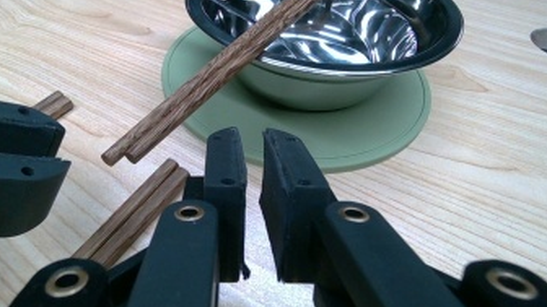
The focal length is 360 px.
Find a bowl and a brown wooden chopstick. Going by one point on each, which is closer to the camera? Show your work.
Bowl: pixel (381, 28), depth ≈ 20.4 cm
Brown wooden chopstick: pixel (135, 215), depth ≈ 14.7 cm
Compare the depths: 14.7 < 20.4
Answer: brown wooden chopstick
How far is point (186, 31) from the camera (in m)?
0.248
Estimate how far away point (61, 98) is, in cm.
19.6
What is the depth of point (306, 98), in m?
0.173
